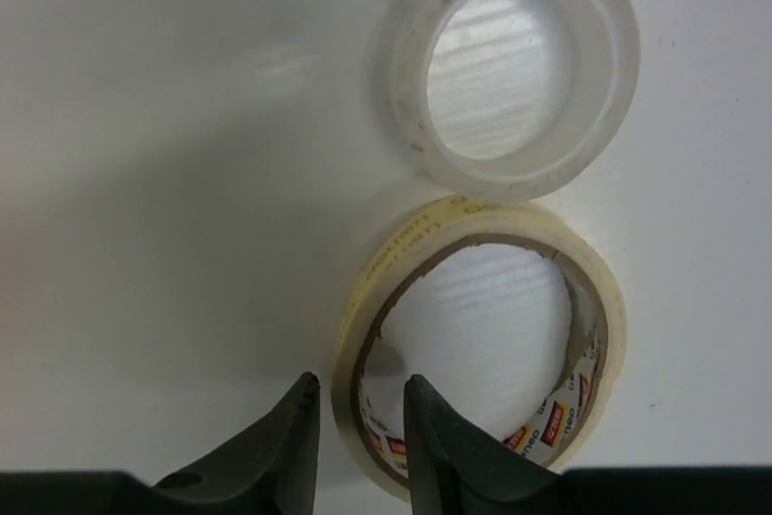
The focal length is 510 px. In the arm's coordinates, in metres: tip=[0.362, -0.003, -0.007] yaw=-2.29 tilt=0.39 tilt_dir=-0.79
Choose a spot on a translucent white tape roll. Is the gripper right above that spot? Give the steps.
Translucent white tape roll: at (594, 51)
Where the gripper would land: (361, 384)
Error right in the image ≈ 0.055 m
Error up in the image ≈ 0.088 m
Image right, in the arm's axes = (cos(yaw), sin(yaw)) = (cos(-2.29), sin(-2.29)) = (-0.659, -0.752)
Image up, in the arm's axes = (-sin(yaw), cos(yaw)) = (0.752, -0.659)
Move = error right * image right + error up * image up = 0.055 * (-0.659, -0.752) + 0.088 * (0.752, -0.659) = (0.030, -0.099) m
Target = tip + move = (0.362, -0.003) + (0.030, -0.099) = (0.392, -0.102) m
Distance to move = sqrt(0.030^2 + (-0.099)^2) = 0.103 m
Lined up (within 0.02 m)? 0.103 >= 0.02, so no
